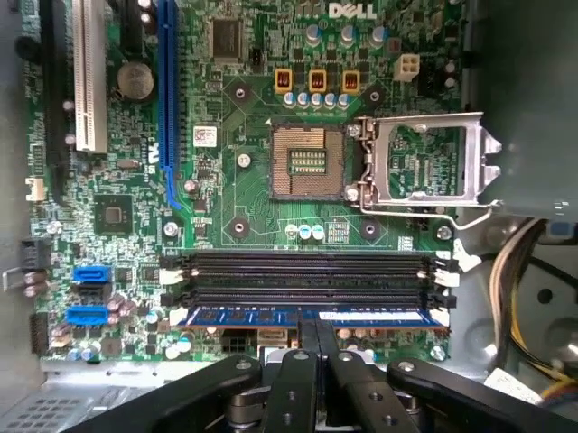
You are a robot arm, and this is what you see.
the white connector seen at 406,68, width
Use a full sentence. The physical width of the white connector seen at 406,68 comes out to 13 mm.
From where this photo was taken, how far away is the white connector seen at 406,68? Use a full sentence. The z-distance from the camera to the white connector seen at 406,68 is 188 mm.
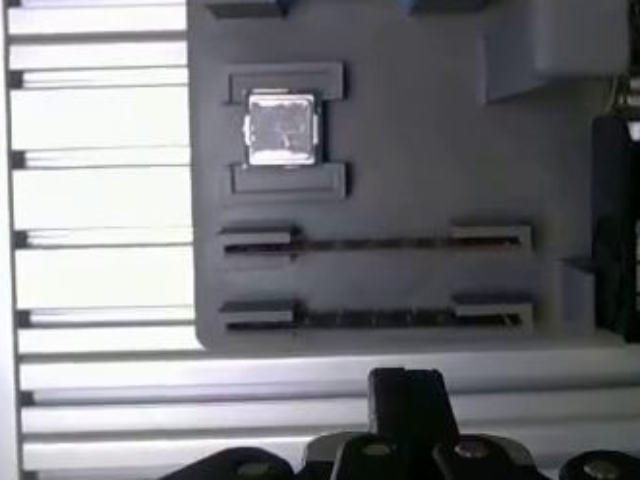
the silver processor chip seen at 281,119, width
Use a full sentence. The physical width of the silver processor chip seen at 281,119 comes out to 34 mm.
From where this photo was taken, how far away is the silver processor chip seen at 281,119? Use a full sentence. The z-distance from the camera to the silver processor chip seen at 281,119 is 356 mm.
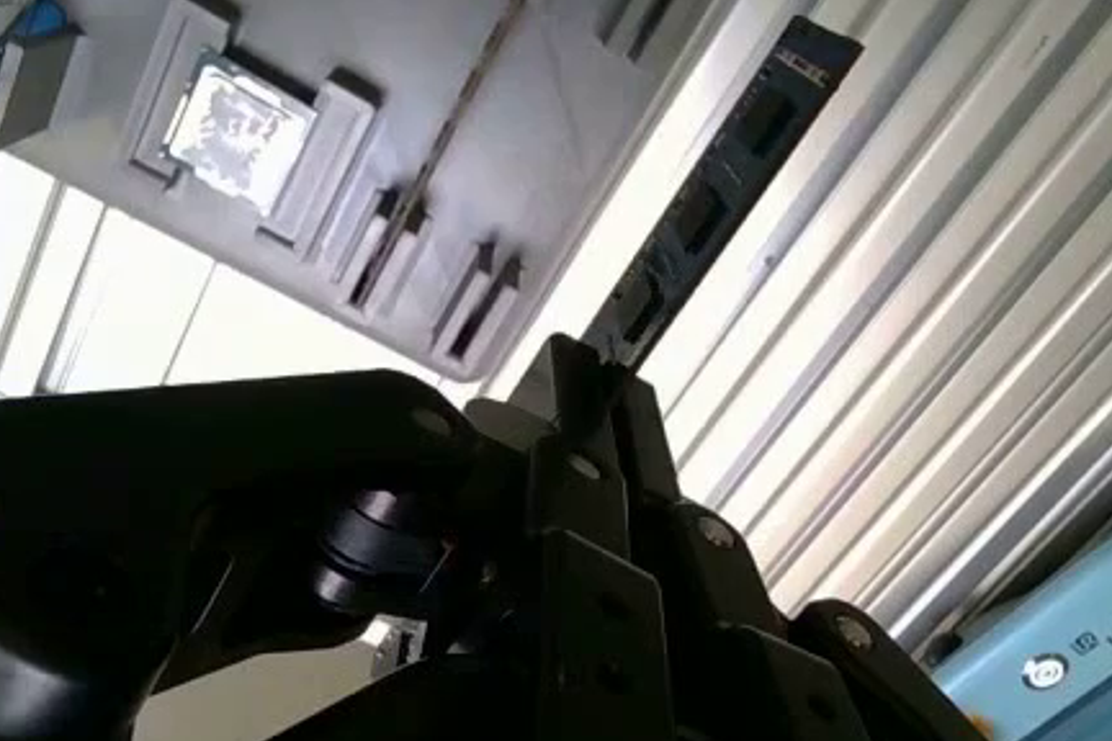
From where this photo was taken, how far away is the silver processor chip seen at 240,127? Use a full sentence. The z-distance from the camera to the silver processor chip seen at 240,127 is 306 mm.
